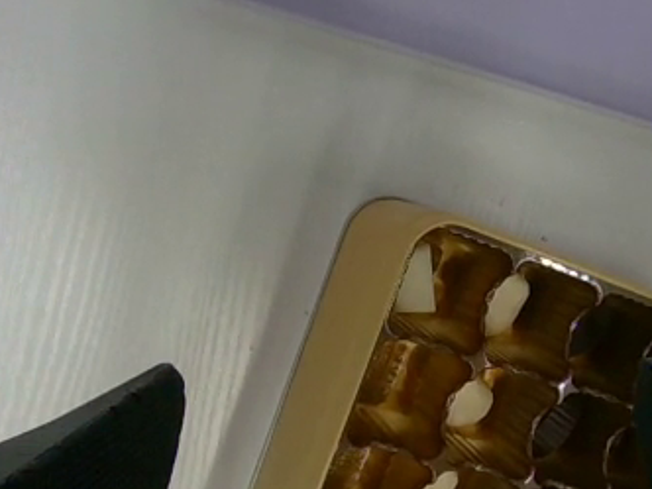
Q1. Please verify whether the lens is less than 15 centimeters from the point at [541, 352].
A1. no

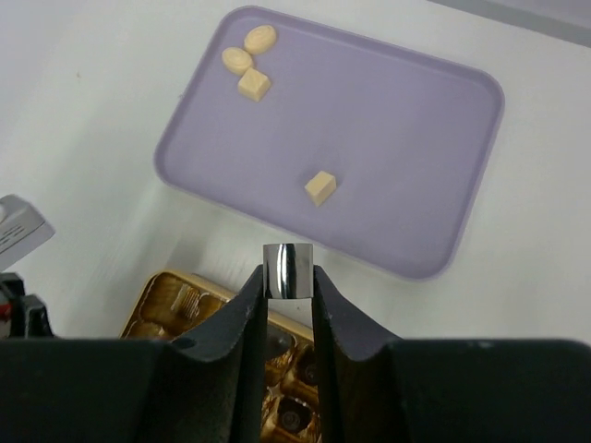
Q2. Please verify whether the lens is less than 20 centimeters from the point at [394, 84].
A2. no

